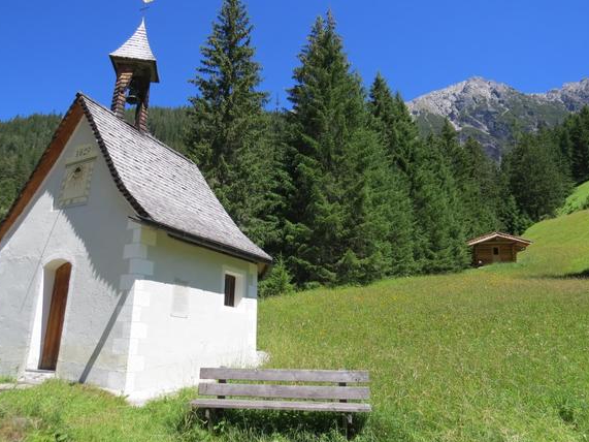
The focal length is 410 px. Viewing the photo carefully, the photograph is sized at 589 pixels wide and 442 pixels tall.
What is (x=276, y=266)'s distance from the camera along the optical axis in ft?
80.3

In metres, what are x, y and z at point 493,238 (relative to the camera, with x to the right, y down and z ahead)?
(19.56, 1.65, 41.39)

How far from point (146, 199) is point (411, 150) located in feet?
108

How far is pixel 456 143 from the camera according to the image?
55466mm

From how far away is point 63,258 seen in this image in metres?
9.69

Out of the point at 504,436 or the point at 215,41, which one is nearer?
the point at 504,436

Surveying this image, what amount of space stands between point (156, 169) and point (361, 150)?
1860 centimetres

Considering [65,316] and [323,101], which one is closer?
[65,316]

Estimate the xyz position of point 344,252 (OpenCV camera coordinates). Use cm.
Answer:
(314, 199, 2651)

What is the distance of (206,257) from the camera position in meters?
10.9

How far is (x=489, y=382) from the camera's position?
786 cm

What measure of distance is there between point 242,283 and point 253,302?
2.46 ft

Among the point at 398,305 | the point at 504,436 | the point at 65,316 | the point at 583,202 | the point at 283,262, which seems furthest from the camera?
the point at 583,202

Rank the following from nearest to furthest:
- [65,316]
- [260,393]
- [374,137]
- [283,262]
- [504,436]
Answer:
[504,436] → [260,393] → [65,316] → [283,262] → [374,137]

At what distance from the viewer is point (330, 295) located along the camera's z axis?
21485 millimetres

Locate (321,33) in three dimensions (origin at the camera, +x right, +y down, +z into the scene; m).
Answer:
(1.97, -13.81, 30.32)

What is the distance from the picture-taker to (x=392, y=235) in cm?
3050

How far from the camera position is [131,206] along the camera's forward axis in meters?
8.91

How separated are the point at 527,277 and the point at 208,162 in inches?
899

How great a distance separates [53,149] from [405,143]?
3333 cm

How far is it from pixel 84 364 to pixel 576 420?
8.79m

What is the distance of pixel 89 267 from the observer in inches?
363
